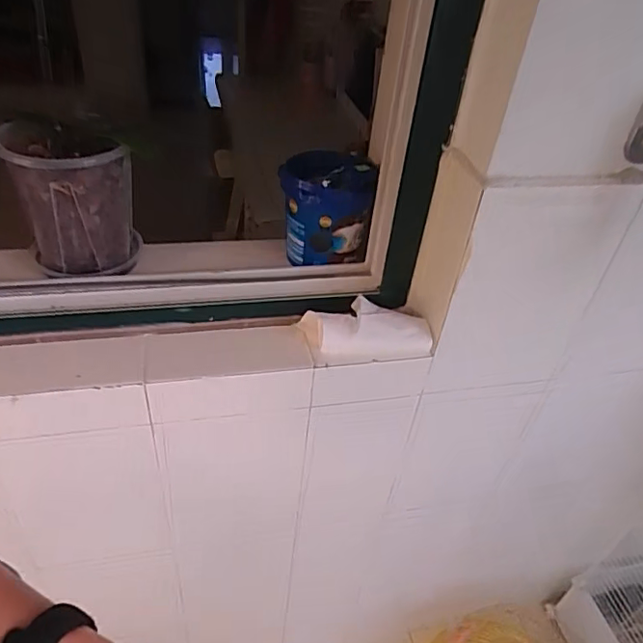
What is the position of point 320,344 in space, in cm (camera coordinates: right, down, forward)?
(-0.1, 2.9, 67.0)

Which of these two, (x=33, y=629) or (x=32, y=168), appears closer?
(x=33, y=629)

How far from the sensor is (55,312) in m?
0.653

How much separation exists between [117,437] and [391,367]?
0.349 meters

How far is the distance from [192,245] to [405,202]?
1.065ft

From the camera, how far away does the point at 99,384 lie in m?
0.594

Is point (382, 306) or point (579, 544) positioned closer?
point (382, 306)

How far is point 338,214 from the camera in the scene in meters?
0.717

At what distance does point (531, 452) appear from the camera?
0.910 metres

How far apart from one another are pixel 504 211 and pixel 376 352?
0.217 metres

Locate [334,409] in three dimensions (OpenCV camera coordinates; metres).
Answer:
(0.018, 0.116, 0.709)

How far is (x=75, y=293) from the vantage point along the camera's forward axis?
66.1 cm

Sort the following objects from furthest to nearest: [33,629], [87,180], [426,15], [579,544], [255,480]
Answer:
[579,544] > [255,480] > [87,180] > [426,15] > [33,629]

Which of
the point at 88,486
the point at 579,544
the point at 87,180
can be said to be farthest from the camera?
the point at 579,544

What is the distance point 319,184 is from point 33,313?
389 millimetres

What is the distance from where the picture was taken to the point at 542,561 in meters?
1.130

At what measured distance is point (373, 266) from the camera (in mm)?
761

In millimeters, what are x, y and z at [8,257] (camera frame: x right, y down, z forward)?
(-420, -85, 722)

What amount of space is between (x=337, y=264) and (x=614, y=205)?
34.2cm

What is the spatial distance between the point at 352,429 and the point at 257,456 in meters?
0.142

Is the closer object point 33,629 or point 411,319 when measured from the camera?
point 33,629

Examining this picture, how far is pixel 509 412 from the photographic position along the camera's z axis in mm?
811

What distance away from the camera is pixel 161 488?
0.720 m
